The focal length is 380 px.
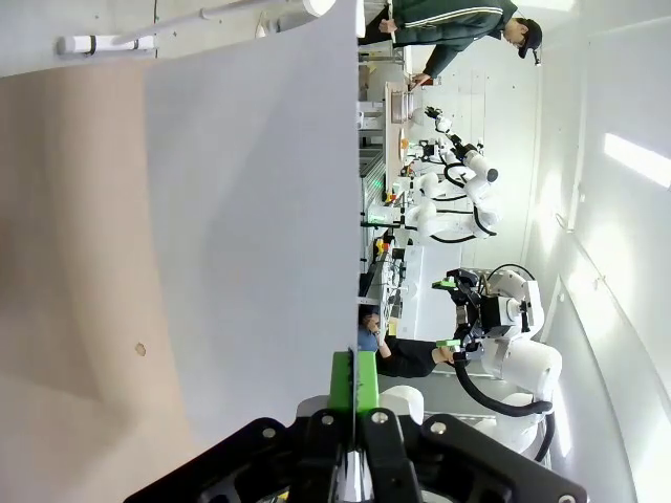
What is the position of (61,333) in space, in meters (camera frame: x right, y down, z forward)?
(-0.200, 0.047, 0.217)

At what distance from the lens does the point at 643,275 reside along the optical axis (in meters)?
1.860

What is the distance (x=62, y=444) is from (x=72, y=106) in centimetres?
24.9

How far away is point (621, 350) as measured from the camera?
2.070 metres

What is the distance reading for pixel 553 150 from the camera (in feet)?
12.008

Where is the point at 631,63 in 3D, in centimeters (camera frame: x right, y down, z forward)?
(197.0, -138.6, 172.2)

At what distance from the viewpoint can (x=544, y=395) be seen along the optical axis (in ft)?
2.131

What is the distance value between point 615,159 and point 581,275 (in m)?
1.127

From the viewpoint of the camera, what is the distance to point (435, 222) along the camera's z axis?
2250 mm

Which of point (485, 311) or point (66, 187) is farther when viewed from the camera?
point (485, 311)

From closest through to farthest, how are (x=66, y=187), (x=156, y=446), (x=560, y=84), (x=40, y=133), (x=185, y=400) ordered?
(x=40, y=133) → (x=66, y=187) → (x=156, y=446) → (x=185, y=400) → (x=560, y=84)

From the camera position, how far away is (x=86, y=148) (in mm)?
227

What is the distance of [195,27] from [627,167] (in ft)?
9.180

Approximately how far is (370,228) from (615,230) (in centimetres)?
185.7

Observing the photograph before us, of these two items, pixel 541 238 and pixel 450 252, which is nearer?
pixel 450 252

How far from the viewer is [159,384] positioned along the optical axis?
33.1 cm

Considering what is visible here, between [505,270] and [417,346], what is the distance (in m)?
1.956

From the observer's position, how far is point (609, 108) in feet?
7.223

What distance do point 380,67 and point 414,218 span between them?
232.4 cm

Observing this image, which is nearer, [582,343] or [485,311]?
[485,311]

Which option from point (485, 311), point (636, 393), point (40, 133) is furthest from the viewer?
point (636, 393)

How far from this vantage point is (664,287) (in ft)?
5.249

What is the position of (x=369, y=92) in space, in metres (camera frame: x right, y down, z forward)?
(0.322, -1.922, 3.825)
